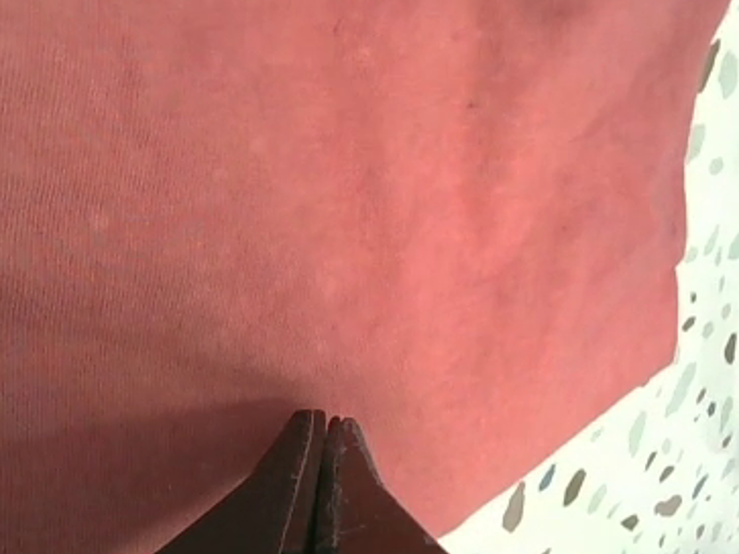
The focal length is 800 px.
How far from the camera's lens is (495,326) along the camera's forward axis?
0.684 feet

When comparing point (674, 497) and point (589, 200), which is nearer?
point (589, 200)

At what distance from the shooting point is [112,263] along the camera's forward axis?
13.1cm

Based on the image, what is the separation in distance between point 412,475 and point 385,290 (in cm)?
5.3

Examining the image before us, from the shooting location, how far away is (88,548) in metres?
0.137

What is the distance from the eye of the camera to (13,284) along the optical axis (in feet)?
0.396

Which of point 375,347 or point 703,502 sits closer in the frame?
point 375,347

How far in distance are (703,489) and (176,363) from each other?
354mm

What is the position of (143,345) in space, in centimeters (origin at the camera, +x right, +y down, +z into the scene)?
(-4.0, 1.2, 13.8)

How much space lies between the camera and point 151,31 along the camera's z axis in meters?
0.128

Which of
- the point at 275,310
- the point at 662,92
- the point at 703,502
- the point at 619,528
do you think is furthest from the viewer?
the point at 703,502

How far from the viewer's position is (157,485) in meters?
0.145

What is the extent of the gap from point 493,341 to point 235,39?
4.21 inches

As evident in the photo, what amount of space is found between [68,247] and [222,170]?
31mm

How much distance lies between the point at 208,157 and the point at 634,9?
0.125m

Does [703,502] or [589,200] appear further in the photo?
[703,502]

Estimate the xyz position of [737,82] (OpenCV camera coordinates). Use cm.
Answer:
(13.9, -7.3, 30.0)

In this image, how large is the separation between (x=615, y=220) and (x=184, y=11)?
0.149 meters

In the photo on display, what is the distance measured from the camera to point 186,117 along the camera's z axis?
13.6 cm

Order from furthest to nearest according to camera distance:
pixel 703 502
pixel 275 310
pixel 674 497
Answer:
pixel 703 502
pixel 674 497
pixel 275 310

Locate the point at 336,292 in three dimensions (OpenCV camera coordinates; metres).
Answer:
(-0.007, 0.003, 0.166)

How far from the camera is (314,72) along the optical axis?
151mm

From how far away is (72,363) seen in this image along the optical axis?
130 mm
